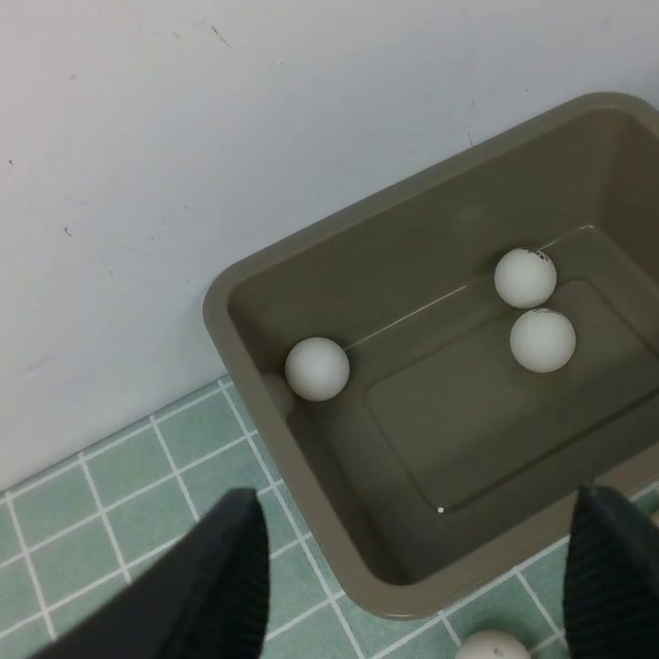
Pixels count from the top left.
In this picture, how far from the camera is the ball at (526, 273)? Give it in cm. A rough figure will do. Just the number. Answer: 52
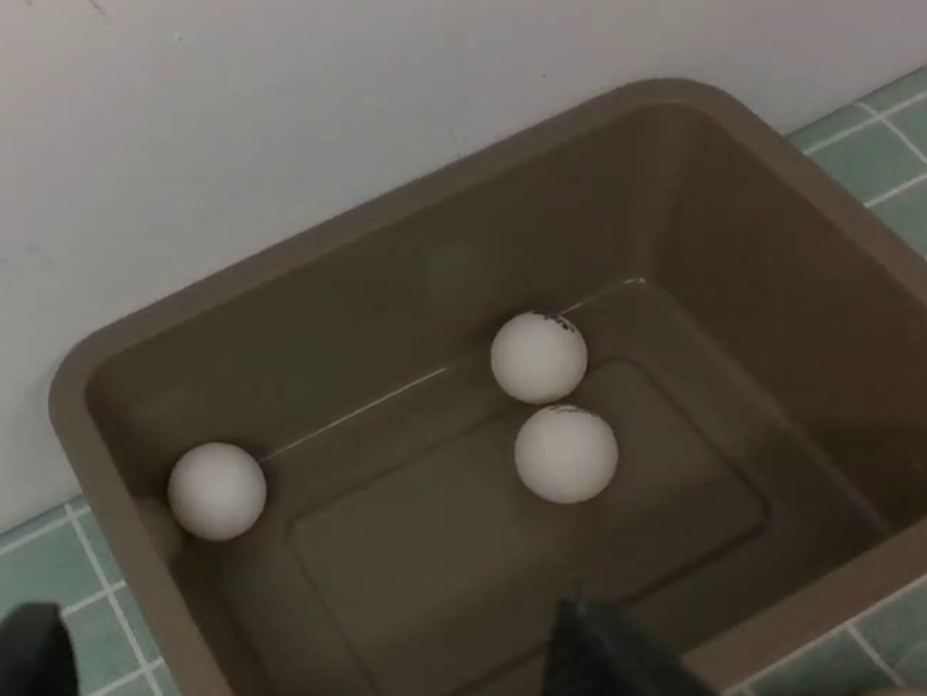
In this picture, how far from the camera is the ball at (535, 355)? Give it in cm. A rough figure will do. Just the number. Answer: 53
